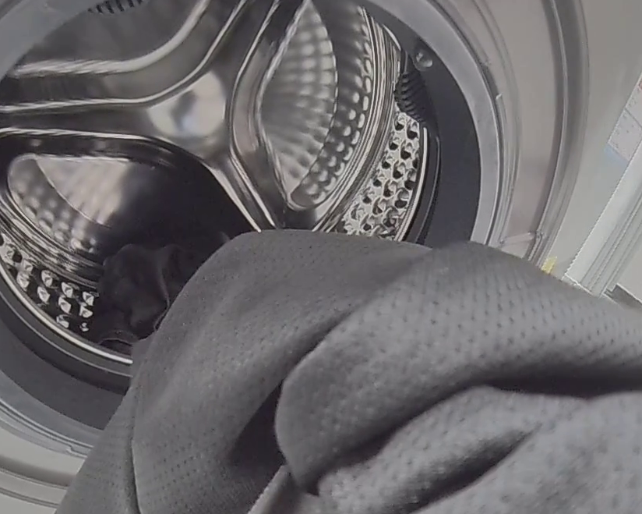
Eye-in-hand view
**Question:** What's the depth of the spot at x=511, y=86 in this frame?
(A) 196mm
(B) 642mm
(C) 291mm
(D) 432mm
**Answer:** A

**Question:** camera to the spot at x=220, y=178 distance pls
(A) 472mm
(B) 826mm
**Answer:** A

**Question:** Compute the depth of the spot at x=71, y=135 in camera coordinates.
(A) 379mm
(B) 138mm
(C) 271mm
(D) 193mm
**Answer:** A

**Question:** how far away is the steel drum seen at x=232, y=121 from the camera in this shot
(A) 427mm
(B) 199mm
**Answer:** A

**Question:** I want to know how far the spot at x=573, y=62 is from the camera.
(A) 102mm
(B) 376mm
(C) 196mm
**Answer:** C

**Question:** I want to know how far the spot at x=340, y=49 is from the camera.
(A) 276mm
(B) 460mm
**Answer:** B

